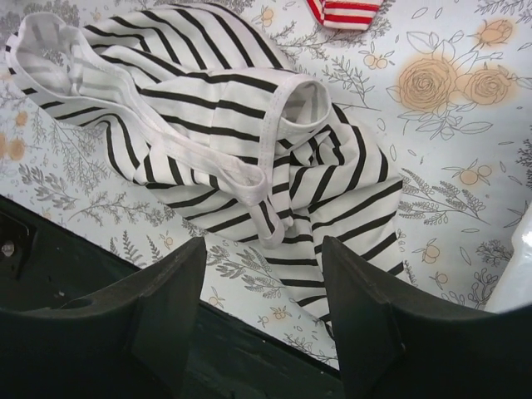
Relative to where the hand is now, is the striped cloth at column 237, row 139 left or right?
left

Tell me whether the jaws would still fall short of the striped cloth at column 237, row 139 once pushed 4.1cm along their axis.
yes

